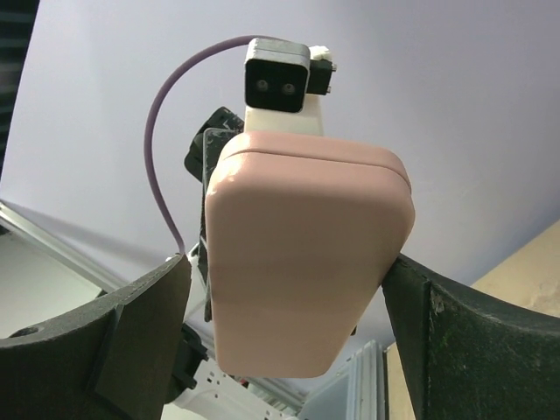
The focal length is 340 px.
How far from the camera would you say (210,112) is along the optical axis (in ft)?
2.010

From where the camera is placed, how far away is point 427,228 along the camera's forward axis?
2.028ft

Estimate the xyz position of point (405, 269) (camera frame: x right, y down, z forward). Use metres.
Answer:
(0.042, 0.019, 0.120)

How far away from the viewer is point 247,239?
11.9 cm

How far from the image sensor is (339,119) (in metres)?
0.563

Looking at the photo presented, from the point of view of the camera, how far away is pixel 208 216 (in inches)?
4.48

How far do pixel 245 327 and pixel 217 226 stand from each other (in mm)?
69

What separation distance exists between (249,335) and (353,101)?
0.463m

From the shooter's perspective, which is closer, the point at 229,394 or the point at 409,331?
the point at 409,331

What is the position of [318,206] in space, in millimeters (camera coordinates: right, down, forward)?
(10, -3, 109)

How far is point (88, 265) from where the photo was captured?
2.791 ft

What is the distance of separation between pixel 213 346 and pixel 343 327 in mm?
798

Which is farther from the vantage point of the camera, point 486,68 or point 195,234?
point 195,234

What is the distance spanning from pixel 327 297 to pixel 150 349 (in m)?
0.071

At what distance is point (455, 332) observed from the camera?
0.084 m

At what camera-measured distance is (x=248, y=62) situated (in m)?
0.221

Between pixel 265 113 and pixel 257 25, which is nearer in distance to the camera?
pixel 265 113

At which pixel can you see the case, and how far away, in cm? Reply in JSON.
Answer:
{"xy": [302, 254], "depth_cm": 12.4}
